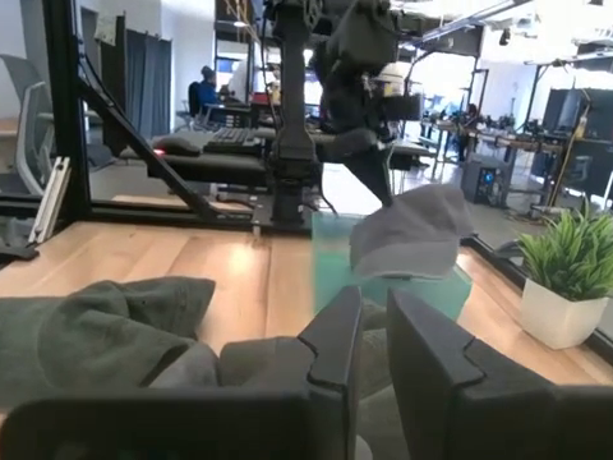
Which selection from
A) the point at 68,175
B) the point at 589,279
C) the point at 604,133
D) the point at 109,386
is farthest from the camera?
the point at 604,133

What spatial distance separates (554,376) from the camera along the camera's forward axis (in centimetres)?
41.9

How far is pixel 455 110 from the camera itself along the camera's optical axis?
15.382 ft

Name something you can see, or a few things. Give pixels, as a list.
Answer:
- green tray (451, 293)

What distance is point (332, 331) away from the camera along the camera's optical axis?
0.08 meters

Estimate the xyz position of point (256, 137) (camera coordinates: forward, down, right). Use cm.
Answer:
(117.7, -26.0, -13.9)

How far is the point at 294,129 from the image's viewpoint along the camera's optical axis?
0.71m

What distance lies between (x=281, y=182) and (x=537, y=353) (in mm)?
487

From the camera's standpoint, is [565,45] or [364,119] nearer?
[364,119]

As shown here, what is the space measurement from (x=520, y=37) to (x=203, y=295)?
531.4 centimetres

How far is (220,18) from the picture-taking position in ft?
14.85

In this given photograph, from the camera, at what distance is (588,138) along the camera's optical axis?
4.13m

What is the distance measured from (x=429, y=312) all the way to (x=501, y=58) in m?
5.44

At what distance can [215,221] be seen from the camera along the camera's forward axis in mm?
766

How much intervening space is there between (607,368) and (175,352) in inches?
17.86

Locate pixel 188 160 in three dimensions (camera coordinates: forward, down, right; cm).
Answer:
(102.9, -16.9, -28.4)

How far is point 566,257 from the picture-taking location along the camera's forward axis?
0.44 meters
